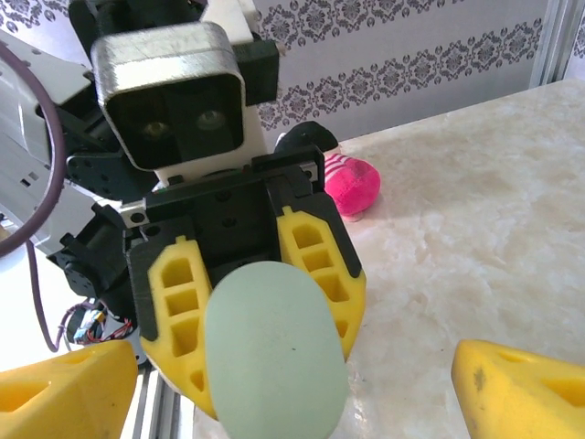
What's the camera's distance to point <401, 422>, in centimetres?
31.6
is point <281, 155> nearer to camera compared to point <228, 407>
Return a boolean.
False
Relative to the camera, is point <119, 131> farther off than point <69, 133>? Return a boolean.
False
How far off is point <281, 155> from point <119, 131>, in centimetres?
7.7
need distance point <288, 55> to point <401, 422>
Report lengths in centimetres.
56.1
